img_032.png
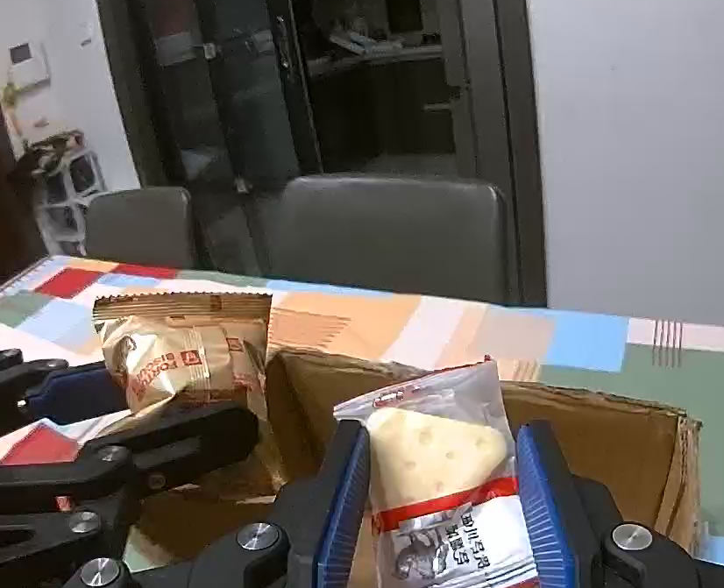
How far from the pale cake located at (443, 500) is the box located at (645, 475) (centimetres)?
17.8
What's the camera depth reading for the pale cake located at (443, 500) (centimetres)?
11.4
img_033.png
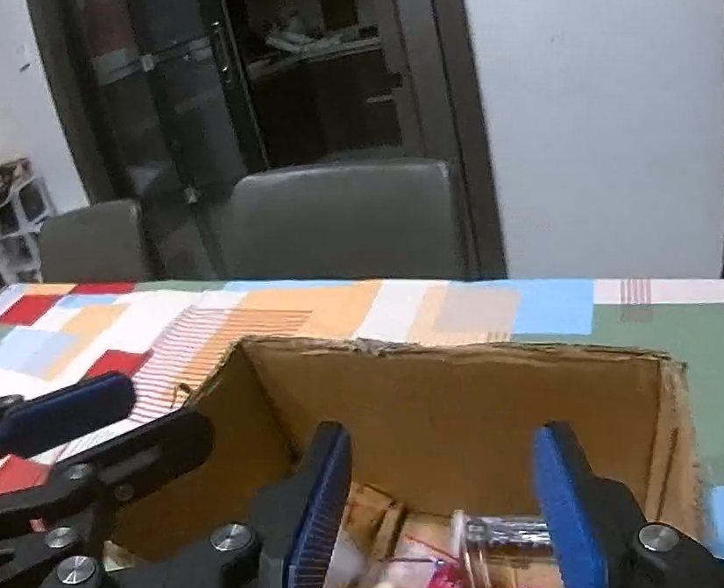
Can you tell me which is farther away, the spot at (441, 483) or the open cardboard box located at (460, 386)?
spot at (441, 483)
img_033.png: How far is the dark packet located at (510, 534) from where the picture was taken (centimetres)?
28.7
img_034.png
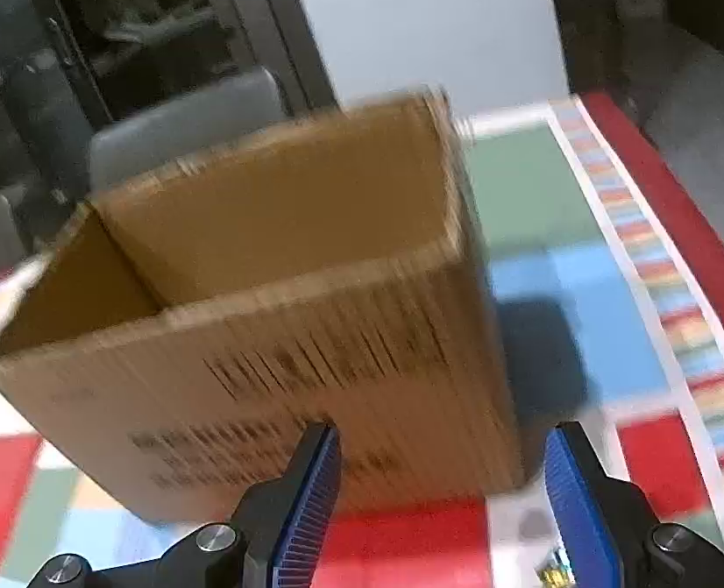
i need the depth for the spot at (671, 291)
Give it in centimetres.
29.7
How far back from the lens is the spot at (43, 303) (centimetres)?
26.7
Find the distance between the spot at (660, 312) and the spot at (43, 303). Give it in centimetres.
36.0
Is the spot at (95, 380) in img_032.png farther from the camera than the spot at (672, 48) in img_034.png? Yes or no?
No
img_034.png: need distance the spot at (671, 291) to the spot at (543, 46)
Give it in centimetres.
112.3
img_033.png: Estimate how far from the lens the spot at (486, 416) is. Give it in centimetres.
26.5
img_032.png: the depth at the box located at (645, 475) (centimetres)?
23.4
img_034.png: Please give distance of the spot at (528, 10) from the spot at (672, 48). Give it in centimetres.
179.2
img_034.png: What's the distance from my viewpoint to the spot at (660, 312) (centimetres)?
29.1
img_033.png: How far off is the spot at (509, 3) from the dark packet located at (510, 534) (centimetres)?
113.1
